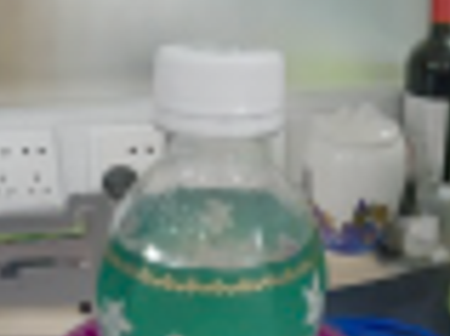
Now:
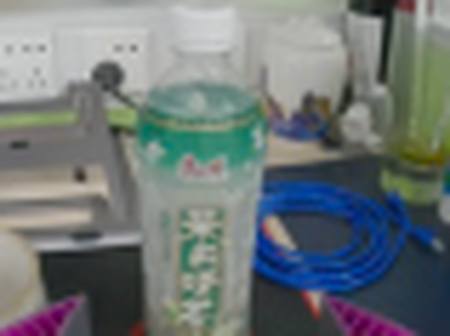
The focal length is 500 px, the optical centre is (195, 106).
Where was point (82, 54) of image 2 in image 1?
[90, 157]
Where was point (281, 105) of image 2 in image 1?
[330, 216]
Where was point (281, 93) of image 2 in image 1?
[330, 203]
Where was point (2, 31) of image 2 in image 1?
out of view
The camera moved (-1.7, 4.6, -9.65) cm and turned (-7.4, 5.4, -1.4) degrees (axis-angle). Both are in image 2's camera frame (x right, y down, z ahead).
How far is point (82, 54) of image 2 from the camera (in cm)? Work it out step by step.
Same point in image 1: (90, 157)
Lens distortion: small
Corrected for the turn = (90, 157) rotated by (7.4, -5.4, 1.4) degrees = (40, 89)
Disparity in x = 40 - 82 = -42 px
Pixels from centre = 40 - 195 = -155 px
Depth = (focal length * move right - pixels from centre * move ahead) / disparity = (500 * (-1.7) - (-155) * (-9.65)) / (-42) = (-850 - 1495.75) / (-42) = -2345.75 / (-42) = 55.9 cm
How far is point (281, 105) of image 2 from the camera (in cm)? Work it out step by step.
Same point in image 1: (330, 216)
Lens distortion: too large to triangulate
Estimated depth ~ 55.0 cm
